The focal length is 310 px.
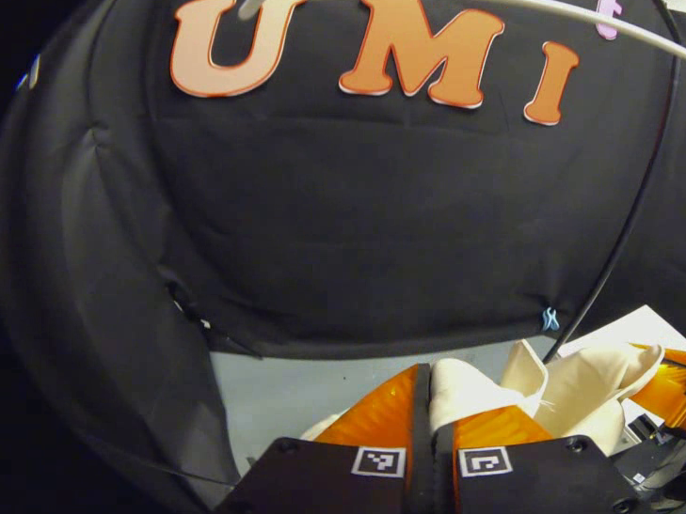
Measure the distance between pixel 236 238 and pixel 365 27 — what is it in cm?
65.5

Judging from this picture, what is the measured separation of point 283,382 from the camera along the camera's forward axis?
1037 millimetres

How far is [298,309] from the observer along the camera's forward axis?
0.967m

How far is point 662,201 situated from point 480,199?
65.5 centimetres

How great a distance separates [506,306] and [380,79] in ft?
3.159

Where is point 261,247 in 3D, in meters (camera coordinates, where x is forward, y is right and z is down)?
(0.806, -0.226, -0.024)

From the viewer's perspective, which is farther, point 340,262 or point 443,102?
point 340,262

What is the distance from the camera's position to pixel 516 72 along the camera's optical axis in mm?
482

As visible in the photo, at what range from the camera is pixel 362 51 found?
1.630 feet

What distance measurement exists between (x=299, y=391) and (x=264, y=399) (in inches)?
5.53

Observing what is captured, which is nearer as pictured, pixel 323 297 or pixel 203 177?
pixel 203 177

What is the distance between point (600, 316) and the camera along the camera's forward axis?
35.38 inches

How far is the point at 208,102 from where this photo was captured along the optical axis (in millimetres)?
550

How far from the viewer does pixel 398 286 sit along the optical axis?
946mm

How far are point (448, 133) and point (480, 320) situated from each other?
2.668 ft

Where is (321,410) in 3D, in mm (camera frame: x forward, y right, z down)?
(934, -116, 603)

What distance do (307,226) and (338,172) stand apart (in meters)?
0.181

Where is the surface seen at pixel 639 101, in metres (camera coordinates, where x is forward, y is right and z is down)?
(0.389, 0.745, -0.469)

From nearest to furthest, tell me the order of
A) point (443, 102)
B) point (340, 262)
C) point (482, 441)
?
point (482, 441), point (443, 102), point (340, 262)

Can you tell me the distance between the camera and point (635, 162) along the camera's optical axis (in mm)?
506

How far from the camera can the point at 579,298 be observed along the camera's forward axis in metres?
0.879

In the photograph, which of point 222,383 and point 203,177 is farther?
point 222,383

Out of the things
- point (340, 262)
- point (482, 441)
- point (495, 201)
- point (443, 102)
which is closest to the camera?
point (482, 441)
